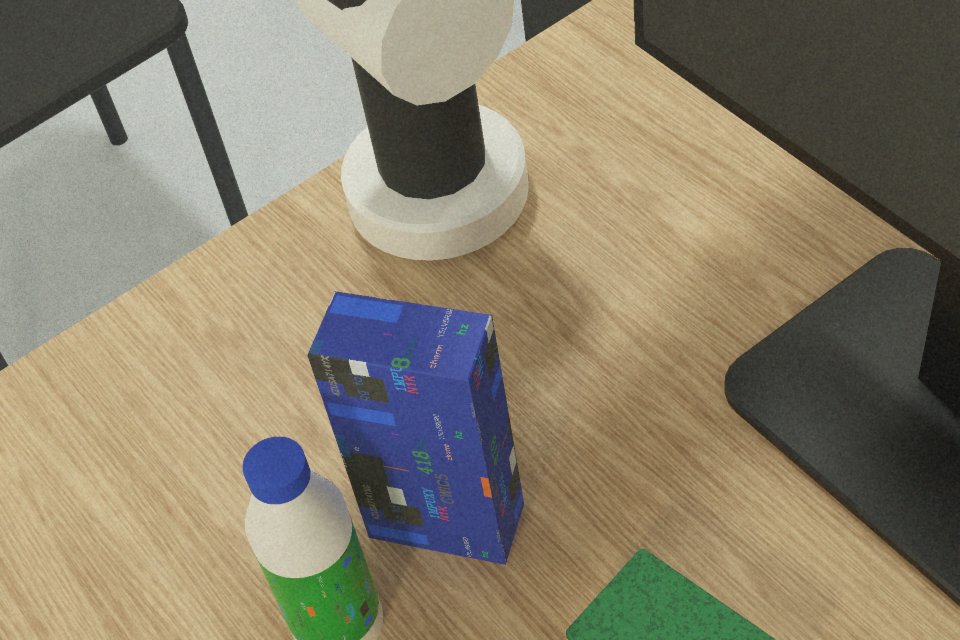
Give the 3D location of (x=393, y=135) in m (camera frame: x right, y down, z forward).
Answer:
(-0.054, -0.116, 0.921)

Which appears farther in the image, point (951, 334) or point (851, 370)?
point (851, 370)

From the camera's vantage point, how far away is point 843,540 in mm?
811

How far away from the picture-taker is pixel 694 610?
0.762 m

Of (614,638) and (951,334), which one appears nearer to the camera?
(614,638)

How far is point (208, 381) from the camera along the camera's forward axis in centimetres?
93.2

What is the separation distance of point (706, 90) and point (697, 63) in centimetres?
1.8

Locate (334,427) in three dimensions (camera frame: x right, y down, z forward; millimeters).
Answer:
(-75, 55, 757)

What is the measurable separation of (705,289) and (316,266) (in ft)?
0.846

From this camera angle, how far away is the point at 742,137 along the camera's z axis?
1013mm

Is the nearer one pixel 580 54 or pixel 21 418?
pixel 21 418

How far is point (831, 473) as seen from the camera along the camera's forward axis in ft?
2.712

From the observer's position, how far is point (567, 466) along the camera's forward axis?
2.826ft

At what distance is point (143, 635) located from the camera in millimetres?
823

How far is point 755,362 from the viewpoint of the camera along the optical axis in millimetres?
880

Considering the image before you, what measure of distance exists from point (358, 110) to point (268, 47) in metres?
0.232

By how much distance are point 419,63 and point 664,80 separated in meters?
0.271
